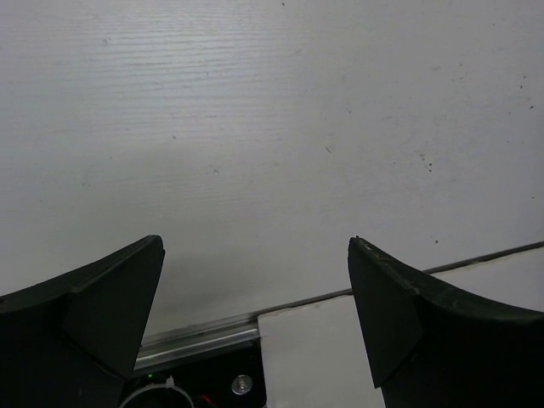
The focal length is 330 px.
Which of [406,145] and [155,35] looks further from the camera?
[406,145]

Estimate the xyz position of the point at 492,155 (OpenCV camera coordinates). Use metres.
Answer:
(0.251, -0.058, 0.365)

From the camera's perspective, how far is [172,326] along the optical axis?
288mm

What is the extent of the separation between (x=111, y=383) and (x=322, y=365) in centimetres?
27.6

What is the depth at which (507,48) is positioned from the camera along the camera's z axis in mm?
350

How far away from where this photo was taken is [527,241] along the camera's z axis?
1.320 feet

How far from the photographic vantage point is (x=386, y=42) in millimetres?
304

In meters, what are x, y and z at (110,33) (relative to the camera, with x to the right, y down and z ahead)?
(-0.113, -0.127, 0.241)

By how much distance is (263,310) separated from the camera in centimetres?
31.2

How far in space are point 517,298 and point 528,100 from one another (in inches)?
9.23

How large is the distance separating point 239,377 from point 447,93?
34.5cm

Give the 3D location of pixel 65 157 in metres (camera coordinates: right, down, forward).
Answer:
(-0.148, -0.037, 0.244)

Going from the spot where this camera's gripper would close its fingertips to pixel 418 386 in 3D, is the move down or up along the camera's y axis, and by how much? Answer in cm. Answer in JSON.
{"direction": "down", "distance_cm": 2.8}

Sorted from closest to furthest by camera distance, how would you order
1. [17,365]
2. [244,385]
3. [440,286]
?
[17,365]
[440,286]
[244,385]

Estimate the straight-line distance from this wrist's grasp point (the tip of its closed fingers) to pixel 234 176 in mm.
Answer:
143

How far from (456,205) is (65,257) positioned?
38.0 cm

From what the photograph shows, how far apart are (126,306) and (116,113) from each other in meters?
0.19

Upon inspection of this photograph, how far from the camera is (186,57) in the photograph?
0.848 ft

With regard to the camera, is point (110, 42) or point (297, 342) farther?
point (297, 342)

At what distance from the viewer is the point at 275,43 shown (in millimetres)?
277

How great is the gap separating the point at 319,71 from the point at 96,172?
0.20 metres

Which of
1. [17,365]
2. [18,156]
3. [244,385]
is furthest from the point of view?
[244,385]

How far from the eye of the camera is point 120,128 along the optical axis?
25.2 centimetres

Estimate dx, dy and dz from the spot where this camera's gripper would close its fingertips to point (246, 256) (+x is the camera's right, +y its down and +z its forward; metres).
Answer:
(-0.012, 0.027, 0.148)

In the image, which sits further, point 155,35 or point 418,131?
point 418,131

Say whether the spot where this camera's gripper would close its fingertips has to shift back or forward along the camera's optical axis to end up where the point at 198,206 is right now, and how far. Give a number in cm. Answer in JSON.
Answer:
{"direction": "forward", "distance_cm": 12.9}

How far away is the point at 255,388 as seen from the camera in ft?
1.04
